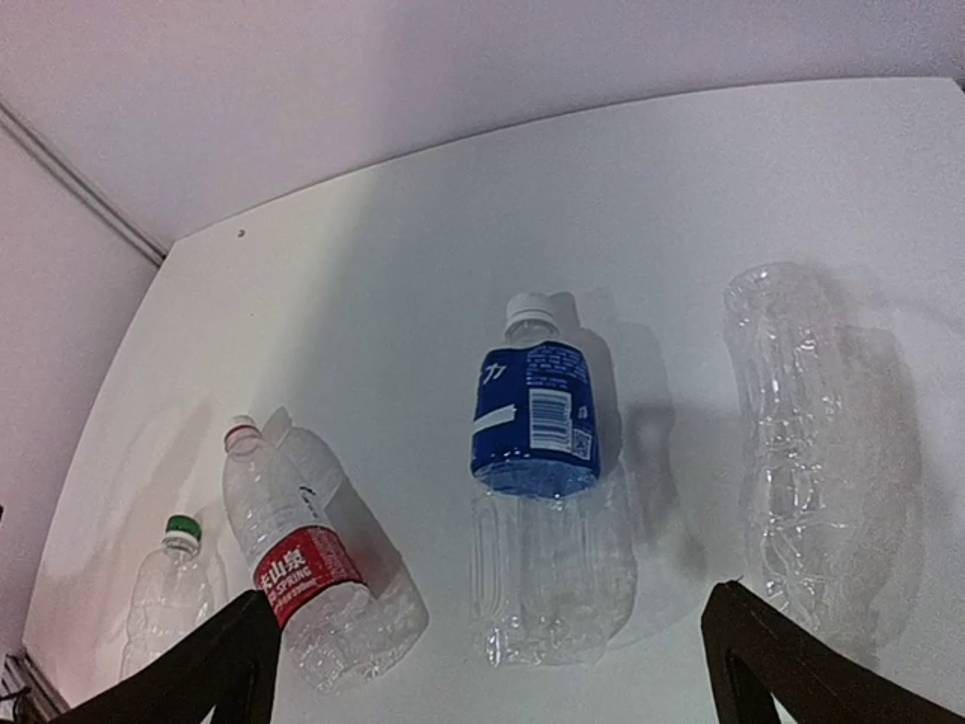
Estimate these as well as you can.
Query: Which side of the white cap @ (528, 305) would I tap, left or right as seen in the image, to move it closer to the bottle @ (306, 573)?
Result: Right.
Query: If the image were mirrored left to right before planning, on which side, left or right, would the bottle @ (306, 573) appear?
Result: Right.
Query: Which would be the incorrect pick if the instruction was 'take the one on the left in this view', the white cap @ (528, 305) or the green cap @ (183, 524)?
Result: The white cap.
